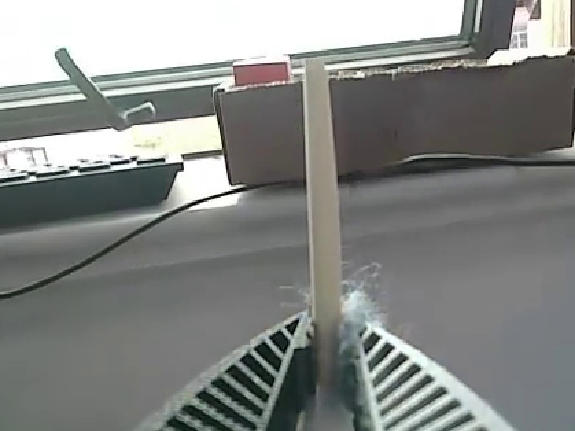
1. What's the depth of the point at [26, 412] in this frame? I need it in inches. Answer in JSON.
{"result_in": 14.2}
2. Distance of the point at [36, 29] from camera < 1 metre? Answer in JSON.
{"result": true}
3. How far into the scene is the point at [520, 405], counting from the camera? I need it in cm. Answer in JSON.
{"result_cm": 38.7}
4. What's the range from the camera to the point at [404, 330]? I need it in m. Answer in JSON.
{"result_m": 0.365}
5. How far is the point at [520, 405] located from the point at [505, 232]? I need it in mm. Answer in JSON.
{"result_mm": 120}
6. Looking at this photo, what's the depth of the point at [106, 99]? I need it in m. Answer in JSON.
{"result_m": 0.627}
